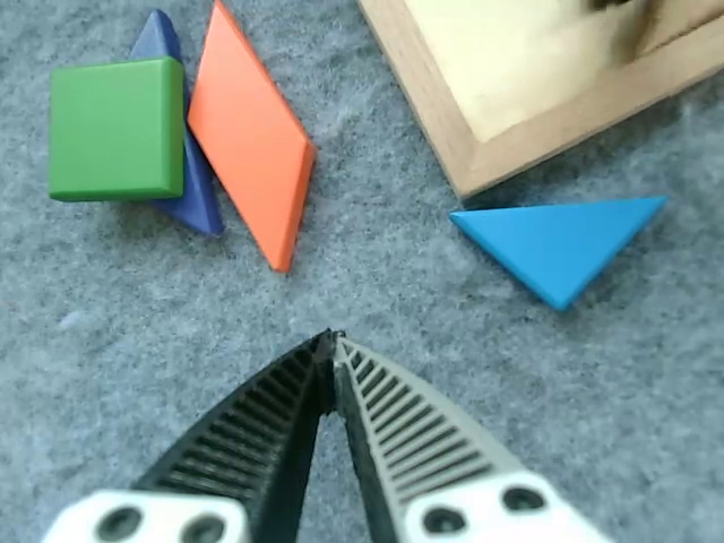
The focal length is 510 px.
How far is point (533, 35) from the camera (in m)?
0.122
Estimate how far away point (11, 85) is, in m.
0.153
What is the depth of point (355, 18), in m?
0.133
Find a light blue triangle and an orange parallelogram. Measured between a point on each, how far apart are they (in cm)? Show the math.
Light blue triangle: at (560, 238), depth ≈ 11.3 cm
Orange parallelogram: at (249, 135), depth ≈ 12.9 cm
Difference across the image ≈ 7.7 cm
Depth difference = 12.9 - 11.3 = 1.6 cm
Distance = √(difference across the image² + depth difference²) = √(7.7² + 1.6²) = 7.9 cm
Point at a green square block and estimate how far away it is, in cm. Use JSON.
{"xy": [113, 128], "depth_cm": 12.8}
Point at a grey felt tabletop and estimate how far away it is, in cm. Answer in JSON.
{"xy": [92, 341], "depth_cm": 14.4}
